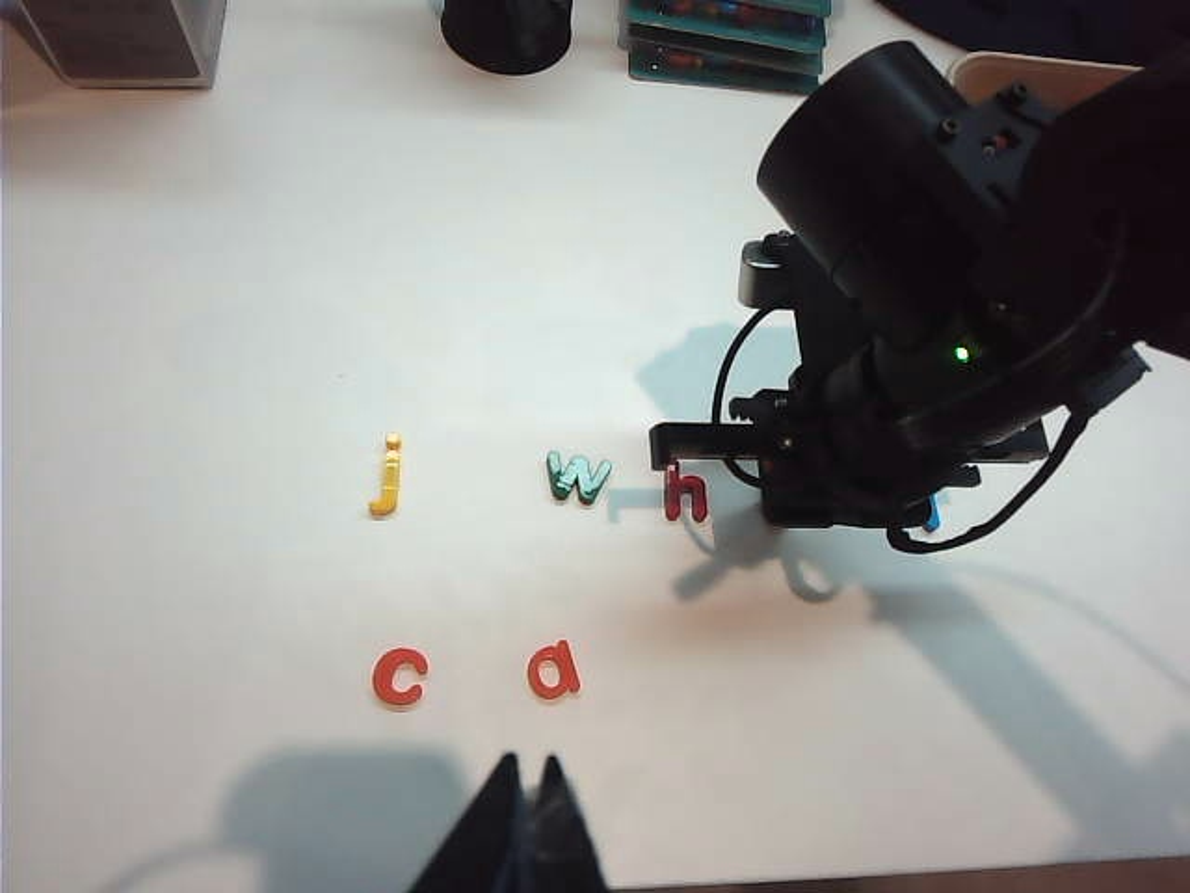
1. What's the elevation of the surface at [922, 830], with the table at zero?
0.0 centimetres
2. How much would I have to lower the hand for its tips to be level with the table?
28.4 centimetres
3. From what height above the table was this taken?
38.6 centimetres
